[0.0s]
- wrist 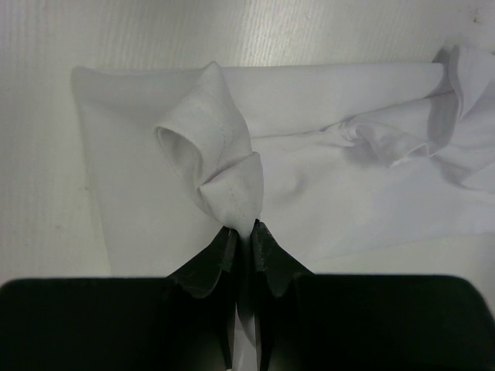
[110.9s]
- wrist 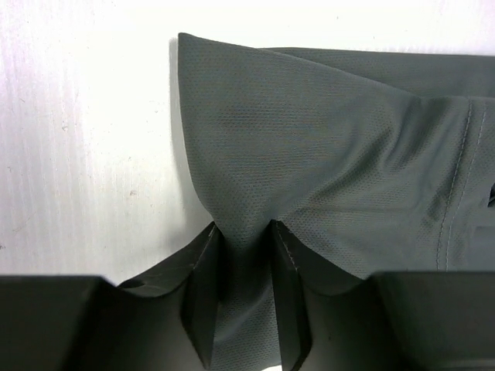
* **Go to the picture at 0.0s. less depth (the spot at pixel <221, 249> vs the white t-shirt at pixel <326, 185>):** the spot at pixel <221, 249>
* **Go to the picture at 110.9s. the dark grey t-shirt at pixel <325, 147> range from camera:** 14.7 cm
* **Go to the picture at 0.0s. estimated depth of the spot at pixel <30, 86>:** 19.3 cm
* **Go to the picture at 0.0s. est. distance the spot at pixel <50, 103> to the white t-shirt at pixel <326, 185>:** 21.4 cm
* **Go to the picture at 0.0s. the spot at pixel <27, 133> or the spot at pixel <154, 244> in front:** the spot at pixel <27, 133>
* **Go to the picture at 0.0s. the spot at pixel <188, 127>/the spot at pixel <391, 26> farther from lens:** the spot at pixel <391, 26>
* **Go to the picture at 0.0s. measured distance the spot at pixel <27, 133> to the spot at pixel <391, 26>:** 28.7 cm
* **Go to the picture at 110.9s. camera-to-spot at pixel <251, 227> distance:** 13.3 cm
